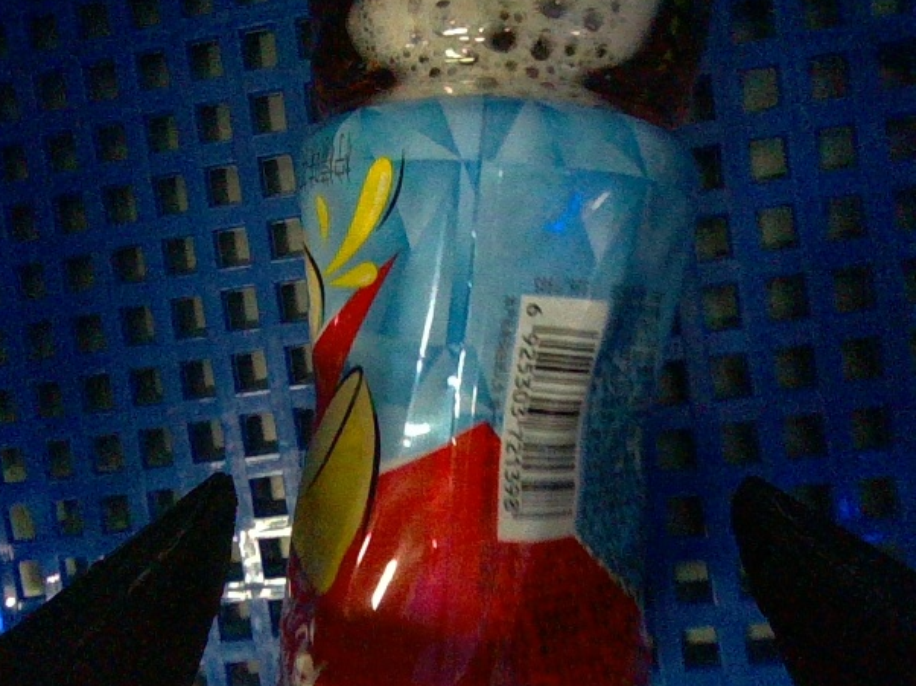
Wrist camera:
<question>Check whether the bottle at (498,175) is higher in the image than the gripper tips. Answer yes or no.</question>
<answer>Yes.</answer>
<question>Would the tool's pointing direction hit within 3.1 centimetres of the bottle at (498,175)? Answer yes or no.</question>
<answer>No.</answer>
